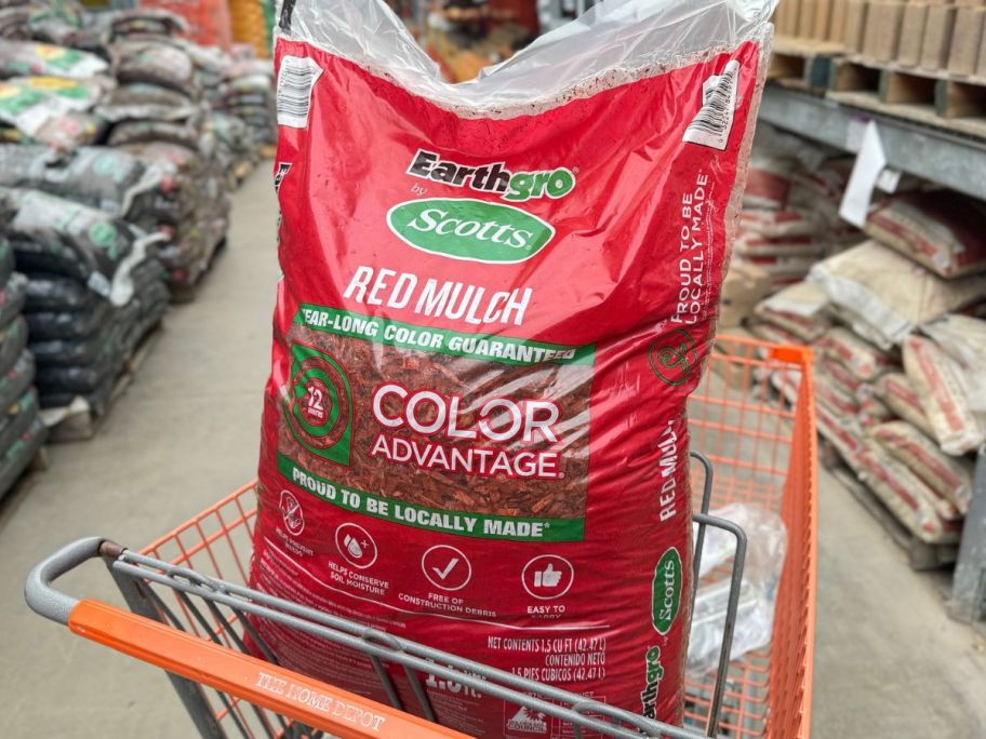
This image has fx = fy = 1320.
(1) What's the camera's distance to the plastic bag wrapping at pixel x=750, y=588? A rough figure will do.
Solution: 192 cm
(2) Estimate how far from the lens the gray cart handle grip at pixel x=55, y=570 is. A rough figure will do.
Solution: 134 cm
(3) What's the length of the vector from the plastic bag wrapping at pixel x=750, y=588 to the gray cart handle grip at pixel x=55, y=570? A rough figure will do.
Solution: 101 cm
